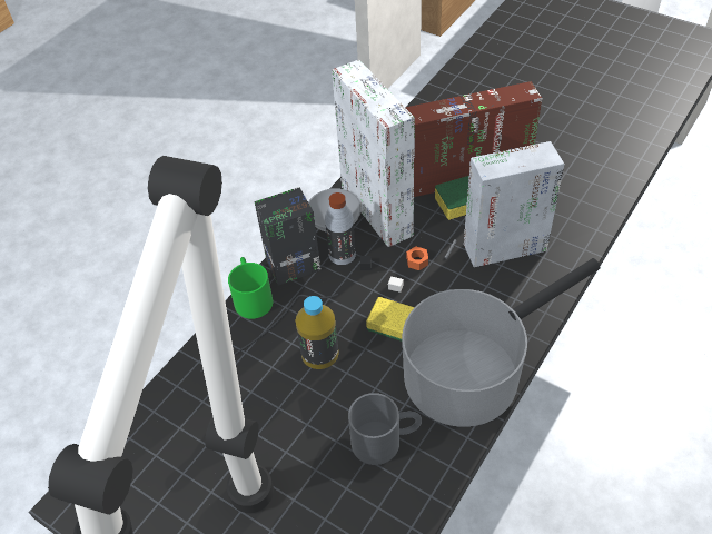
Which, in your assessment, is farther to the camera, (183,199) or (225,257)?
(225,257)

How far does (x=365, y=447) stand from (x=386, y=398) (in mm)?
82

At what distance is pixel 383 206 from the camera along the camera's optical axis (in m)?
1.516

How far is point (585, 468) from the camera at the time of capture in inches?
85.80

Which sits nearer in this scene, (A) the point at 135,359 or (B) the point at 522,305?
(A) the point at 135,359

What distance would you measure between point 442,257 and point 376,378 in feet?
0.983

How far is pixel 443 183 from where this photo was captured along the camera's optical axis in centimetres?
164.2

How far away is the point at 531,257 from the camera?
5.089ft

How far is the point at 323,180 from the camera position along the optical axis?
2941 mm

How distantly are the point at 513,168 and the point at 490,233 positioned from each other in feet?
0.470

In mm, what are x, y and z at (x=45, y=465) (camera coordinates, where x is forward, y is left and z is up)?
(2261, 869, -555)

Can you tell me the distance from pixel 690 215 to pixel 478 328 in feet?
5.359

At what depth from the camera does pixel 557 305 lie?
147.5cm

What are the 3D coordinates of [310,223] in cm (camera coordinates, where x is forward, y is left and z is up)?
(144.8, 8.1, 7.9)

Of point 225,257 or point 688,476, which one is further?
point 225,257

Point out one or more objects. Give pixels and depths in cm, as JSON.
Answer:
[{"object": "pot", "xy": [471, 350], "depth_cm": 141.6}, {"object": "box", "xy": [512, 203], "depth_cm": 142.8}, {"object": "sponge", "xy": [388, 318], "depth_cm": 143.9}]

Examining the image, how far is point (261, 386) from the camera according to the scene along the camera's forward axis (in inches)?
54.89

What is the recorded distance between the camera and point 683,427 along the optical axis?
224.3 cm
